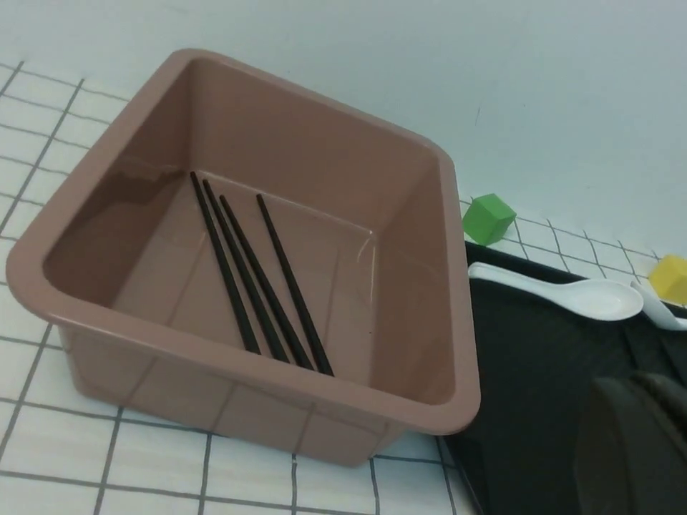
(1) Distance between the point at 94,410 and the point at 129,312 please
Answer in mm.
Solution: 74mm
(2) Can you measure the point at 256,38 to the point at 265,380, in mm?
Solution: 377mm
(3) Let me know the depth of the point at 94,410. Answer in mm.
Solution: 342mm
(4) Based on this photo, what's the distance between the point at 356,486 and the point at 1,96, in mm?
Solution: 409mm
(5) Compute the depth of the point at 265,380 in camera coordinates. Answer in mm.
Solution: 284mm
